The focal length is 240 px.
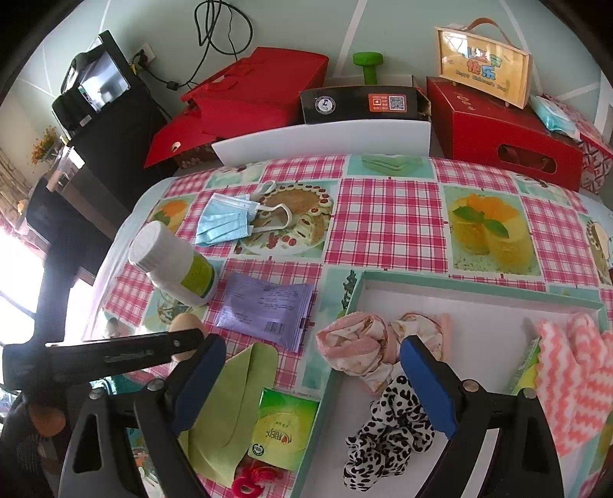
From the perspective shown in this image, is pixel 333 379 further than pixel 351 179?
No

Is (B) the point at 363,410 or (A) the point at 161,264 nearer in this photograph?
(B) the point at 363,410

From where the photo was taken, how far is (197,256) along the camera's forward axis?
224 mm

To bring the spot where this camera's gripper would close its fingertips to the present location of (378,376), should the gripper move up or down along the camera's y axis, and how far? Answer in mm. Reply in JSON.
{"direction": "down", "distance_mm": 37}

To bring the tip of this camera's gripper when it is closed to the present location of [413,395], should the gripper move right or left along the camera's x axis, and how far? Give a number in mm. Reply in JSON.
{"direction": "right", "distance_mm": 63}

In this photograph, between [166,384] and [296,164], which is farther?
[296,164]

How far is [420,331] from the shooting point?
15.7cm

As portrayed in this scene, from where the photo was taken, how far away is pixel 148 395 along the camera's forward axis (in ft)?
0.190

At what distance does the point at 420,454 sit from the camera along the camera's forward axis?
125mm

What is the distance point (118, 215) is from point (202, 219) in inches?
23.57

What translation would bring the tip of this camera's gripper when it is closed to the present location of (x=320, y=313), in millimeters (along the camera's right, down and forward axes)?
(8, 3, 83)

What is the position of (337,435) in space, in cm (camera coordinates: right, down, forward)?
(2.1, 13.0, 15.1)

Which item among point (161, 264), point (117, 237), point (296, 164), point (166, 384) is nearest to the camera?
point (166, 384)

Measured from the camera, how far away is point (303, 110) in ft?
1.009

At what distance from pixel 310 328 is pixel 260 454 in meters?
0.120

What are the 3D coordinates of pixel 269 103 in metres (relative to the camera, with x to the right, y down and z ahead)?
(-0.067, -0.274, 0.312)

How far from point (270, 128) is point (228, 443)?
0.452 metres

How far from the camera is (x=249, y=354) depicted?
0.659ft

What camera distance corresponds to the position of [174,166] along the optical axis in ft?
2.105

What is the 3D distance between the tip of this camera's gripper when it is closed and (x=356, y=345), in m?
0.038

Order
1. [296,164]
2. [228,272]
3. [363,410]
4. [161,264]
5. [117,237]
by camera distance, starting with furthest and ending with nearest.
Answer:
[117,237] > [296,164] > [228,272] > [161,264] > [363,410]

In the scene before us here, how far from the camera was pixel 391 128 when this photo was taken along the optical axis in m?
0.294

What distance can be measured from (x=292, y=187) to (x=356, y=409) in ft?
0.884

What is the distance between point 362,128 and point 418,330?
0.302m

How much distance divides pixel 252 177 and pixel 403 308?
28.6cm

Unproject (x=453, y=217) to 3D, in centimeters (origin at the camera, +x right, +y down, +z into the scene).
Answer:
(15.7, -5.8, 21.9)

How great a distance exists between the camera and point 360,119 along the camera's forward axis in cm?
30.1
